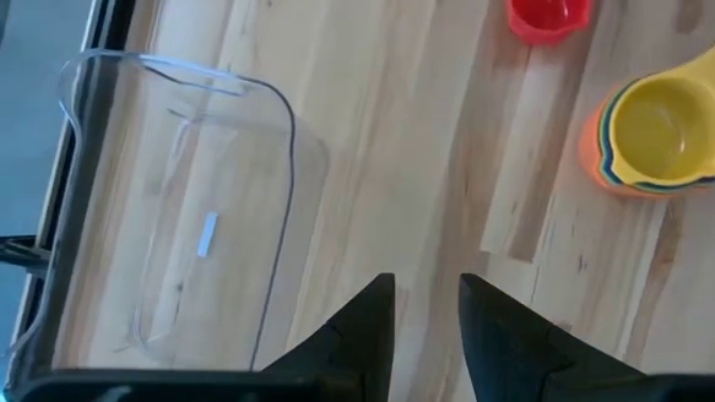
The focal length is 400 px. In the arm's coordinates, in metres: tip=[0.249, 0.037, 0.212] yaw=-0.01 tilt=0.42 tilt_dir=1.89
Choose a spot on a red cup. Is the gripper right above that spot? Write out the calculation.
Red cup: pixel (543, 18)
Where the gripper would land: (448, 259)
Error right in the picture ≈ 0.079 m
Error up in the picture ≈ 0.192 m
Picture right, in the arm's axes = (cos(yaw), sin(yaw)) = (cos(-0.01), sin(-0.01)) = (1.000, -0.010)
Picture up, in the arm's axes = (-sin(yaw), cos(yaw)) = (0.010, 1.000)
Move = error right · picture right + error up · picture up = 0.079 · (1.000, -0.010) + 0.192 · (0.010, 1.000) = (0.081, 0.191) m
Target = tip + move = (0.249, 0.037) + (0.081, 0.191) = (0.330, 0.228) m
Distance to move = √(0.081² + 0.191²) = 0.207 m
Lined up (within 0.02 m)? 0.207 ≥ 0.02, so no
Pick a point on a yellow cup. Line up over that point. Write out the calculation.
Yellow cup: pixel (677, 112)
Where the gripper would land: (448, 259)
Error right in the picture ≈ 0.156 m
Error up in the picture ≈ 0.101 m
Picture right, in the arm's axes = (cos(yaw), sin(yaw)) = (cos(-0.01), sin(-0.01)) = (1.000, -0.010)
Picture up, in the arm's axes = (-sin(yaw), cos(yaw)) = (0.010, 1.000)
Move = error right · picture right + error up · picture up = 0.156 · (1.000, -0.010) + 0.101 · (0.010, 1.000) = (0.157, 0.099) m
Target = tip + move = (0.249, 0.037) + (0.157, 0.099) = (0.406, 0.136) m
Distance to move = √(0.157² + 0.099²) = 0.186 m
Lined up before moving (within 0.02 m)? 0.186 ≥ 0.02, so no
